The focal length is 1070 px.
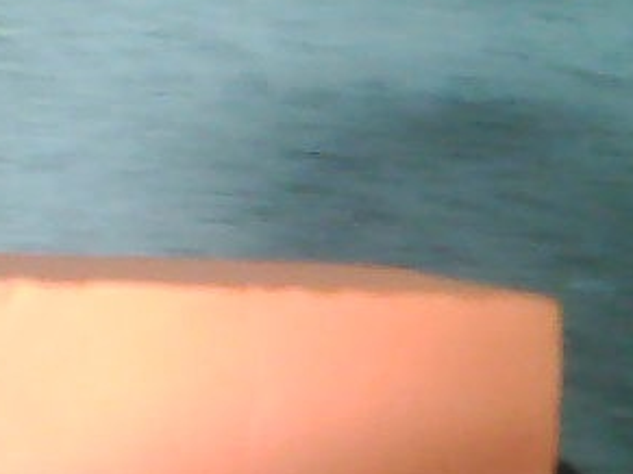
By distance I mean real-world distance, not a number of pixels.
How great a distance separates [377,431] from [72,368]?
2.4cm

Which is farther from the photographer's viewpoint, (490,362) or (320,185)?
(320,185)

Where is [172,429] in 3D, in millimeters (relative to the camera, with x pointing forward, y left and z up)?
(82, 11, -15)

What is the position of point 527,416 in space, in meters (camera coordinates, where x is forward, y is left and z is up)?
(0.086, -0.016, -0.014)

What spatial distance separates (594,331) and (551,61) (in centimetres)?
5.2

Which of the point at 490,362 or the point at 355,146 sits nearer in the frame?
the point at 490,362

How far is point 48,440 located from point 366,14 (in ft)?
0.488

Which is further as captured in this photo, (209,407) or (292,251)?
(292,251)

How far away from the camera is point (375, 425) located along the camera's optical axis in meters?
0.084

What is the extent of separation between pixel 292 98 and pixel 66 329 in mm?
136

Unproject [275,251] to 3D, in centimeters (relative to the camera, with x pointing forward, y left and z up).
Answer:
(21.1, 0.8, -0.3)

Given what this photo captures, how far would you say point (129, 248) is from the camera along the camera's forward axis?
211mm

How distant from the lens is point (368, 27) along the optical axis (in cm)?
21.4

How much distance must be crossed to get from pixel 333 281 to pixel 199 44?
0.444ft

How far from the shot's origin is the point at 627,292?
0.697 ft

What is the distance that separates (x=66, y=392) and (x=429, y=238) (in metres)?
0.138

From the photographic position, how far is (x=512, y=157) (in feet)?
0.699

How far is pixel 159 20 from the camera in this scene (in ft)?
0.698

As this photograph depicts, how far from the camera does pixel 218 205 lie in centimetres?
21.2

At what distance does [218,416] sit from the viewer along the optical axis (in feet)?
0.269

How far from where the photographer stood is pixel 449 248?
0.696ft
